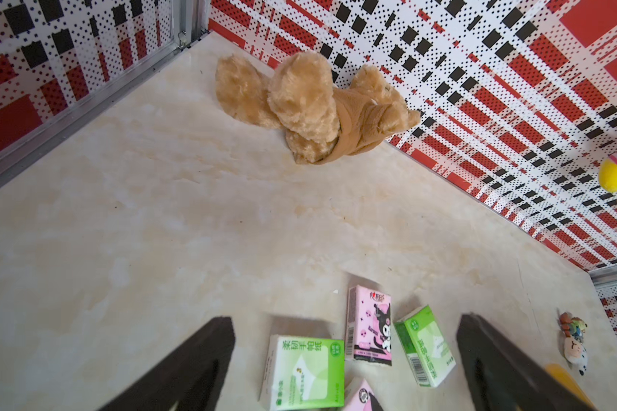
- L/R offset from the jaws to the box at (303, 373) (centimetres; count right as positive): -3.8
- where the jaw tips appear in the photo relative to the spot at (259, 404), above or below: above
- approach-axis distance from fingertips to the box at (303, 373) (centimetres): 6.9
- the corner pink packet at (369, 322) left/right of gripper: right
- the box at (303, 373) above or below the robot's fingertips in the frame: below
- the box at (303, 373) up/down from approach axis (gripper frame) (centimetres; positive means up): -16.0
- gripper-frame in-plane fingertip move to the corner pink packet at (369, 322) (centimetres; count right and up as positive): [2.9, -16.9]
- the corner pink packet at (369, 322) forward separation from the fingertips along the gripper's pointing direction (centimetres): 12.6
